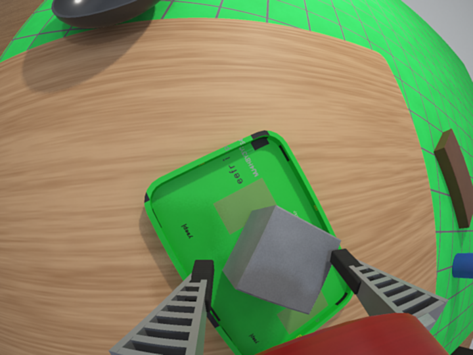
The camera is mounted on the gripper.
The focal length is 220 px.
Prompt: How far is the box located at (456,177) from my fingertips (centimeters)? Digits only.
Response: 34.1

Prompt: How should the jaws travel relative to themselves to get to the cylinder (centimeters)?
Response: right: 34.2 / down: 11.0 / forward: 5.1

